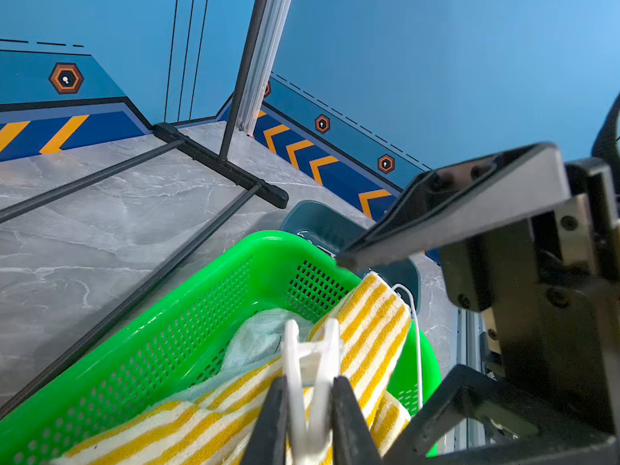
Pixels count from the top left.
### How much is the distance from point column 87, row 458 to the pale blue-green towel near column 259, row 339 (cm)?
18.8

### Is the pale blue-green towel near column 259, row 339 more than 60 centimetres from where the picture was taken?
nope

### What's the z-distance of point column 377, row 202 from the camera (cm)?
81.4

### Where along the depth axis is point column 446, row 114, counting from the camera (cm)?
66.1

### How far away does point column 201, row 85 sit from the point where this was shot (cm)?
68.7

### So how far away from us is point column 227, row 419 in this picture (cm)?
24.7

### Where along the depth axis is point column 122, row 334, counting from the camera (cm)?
23.0

